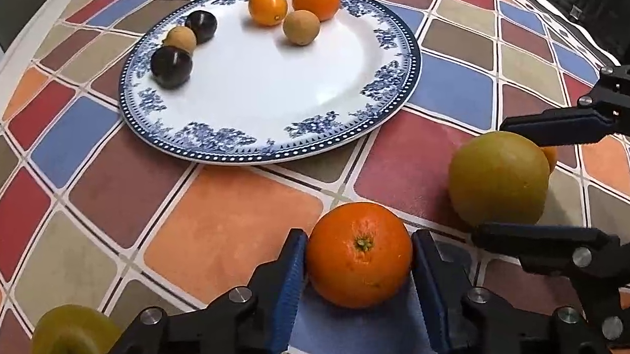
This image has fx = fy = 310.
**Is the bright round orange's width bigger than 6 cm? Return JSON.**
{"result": false}

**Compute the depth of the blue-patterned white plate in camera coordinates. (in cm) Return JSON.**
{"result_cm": 17.7}

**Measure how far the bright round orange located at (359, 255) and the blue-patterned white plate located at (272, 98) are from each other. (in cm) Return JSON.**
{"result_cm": 11.6}

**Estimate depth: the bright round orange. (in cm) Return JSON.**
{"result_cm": 9.8}

